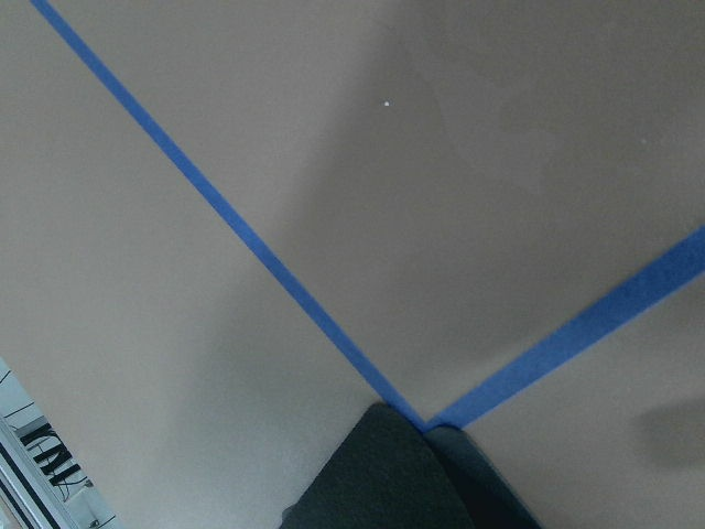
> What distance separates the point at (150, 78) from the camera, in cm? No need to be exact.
Depth: 24 cm.
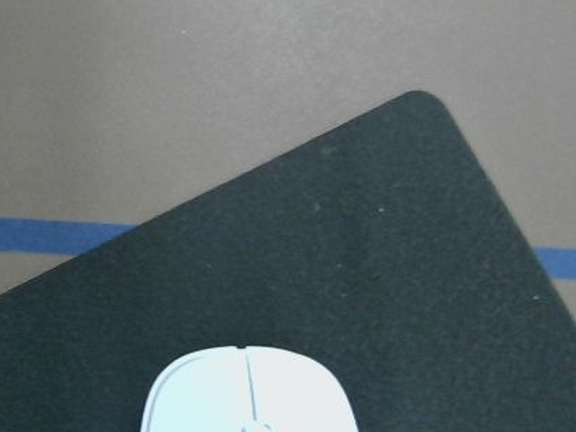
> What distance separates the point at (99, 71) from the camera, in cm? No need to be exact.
Depth: 21 cm.
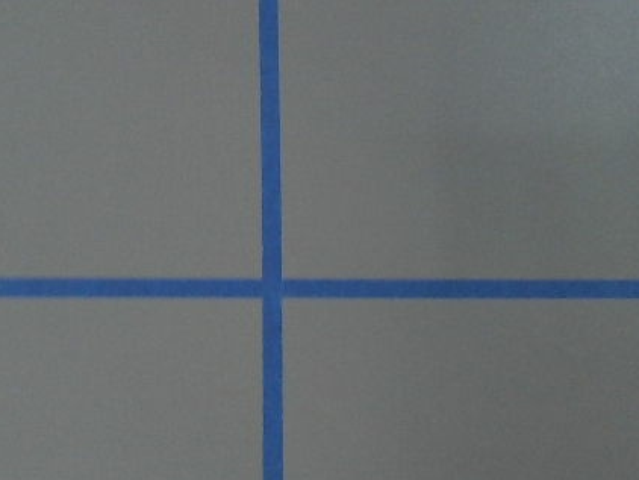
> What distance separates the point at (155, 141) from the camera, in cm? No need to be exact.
Depth: 36 cm.
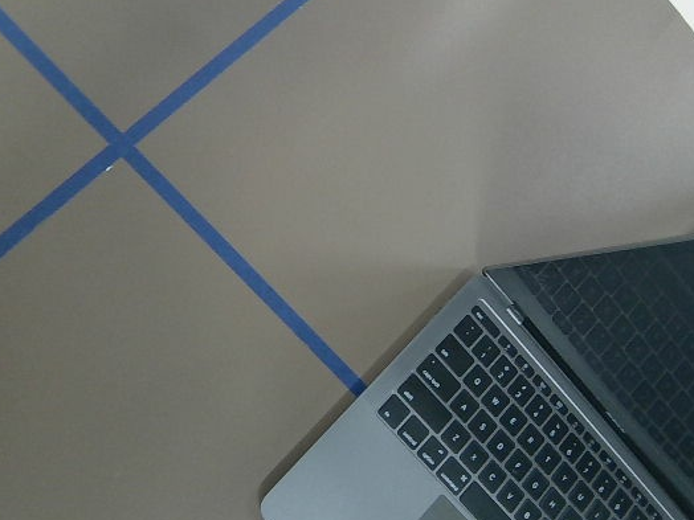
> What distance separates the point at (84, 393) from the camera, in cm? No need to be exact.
Depth: 35 cm.
